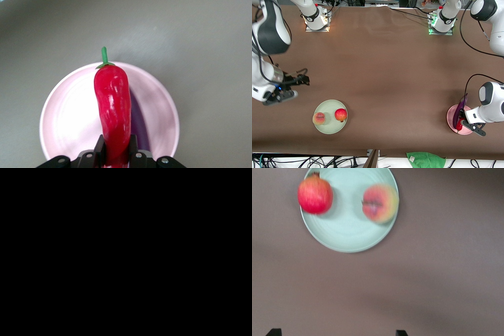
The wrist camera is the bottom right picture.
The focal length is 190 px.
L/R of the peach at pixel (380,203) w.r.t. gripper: right
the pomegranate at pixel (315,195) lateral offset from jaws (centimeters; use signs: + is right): -6.3
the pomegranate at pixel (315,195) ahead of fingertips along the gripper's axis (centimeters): 24.4
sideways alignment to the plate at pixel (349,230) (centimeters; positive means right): 0.5
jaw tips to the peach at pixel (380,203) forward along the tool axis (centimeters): 25.1
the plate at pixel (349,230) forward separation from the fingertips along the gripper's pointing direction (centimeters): 32.2
